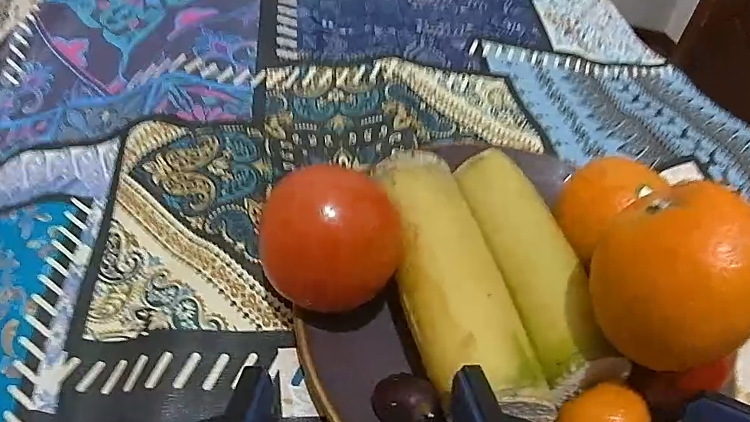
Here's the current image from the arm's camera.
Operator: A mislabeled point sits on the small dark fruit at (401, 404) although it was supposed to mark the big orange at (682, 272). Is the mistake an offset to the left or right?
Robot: left
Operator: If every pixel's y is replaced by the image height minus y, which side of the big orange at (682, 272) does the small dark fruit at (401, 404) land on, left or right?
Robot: left
